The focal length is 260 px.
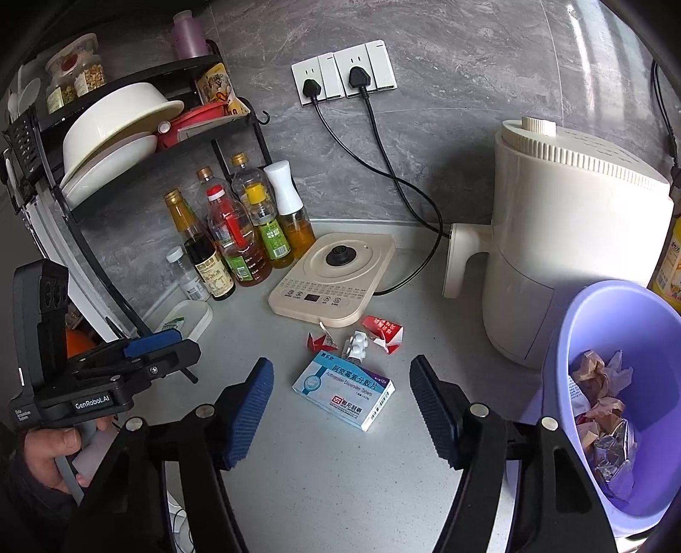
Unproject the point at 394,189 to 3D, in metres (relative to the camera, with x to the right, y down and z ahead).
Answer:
(0.098, -0.185, 0.443)

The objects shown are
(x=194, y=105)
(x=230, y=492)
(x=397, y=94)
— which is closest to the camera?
(x=230, y=492)

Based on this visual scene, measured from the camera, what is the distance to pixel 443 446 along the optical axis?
7.0 centimetres

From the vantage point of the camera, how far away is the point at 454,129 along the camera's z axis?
0.317m

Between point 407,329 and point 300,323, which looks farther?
point 300,323

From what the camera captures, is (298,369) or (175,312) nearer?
(298,369)

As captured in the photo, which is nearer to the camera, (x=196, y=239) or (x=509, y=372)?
(x=509, y=372)

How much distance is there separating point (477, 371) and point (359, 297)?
198 mm

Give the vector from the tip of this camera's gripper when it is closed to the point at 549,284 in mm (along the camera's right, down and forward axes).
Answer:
(184, -43, 47)

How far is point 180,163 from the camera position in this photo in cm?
46.3

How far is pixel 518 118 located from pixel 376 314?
38.1 cm

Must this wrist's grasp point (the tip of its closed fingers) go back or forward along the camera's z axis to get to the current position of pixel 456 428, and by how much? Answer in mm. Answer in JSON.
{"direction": "back", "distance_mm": 62}

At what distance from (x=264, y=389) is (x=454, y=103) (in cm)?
42.3

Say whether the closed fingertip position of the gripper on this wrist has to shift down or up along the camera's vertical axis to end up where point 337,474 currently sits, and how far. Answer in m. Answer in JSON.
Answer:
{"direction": "down", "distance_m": 0.160}

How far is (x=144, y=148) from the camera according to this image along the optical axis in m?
0.252

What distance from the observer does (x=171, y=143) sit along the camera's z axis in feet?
0.995

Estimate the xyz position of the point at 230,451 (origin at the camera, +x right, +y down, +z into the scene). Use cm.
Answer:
(-3.4, 4.9, 6.4)

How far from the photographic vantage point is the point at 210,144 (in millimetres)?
514

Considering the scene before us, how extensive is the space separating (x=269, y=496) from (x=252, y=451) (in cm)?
6.5

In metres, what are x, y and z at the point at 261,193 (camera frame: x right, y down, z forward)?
(-0.150, -0.187, 0.459)

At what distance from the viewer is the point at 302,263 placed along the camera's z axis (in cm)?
49.6

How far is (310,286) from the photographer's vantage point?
438 mm

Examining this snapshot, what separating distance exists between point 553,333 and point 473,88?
1.148ft

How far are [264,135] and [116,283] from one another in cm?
43.8

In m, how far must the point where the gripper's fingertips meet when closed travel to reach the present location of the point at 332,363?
0.198

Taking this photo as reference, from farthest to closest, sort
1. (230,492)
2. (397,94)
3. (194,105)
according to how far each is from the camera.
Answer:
(194,105) → (397,94) → (230,492)

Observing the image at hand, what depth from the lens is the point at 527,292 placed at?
0.202m
